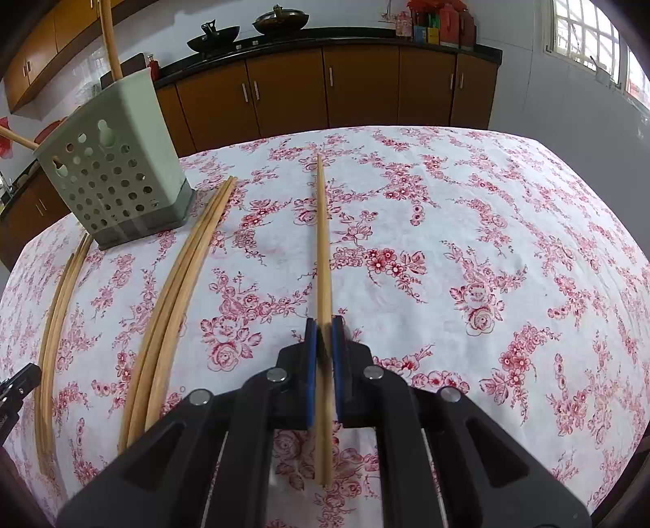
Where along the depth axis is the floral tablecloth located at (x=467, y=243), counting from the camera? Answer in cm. 16.2 cm
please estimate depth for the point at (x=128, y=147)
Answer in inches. 5.0 in
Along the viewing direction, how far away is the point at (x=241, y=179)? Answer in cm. 23.6 cm
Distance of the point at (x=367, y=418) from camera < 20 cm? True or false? true
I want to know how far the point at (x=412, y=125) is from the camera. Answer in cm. 127.4 cm
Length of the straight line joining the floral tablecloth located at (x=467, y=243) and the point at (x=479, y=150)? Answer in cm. 20.5 cm
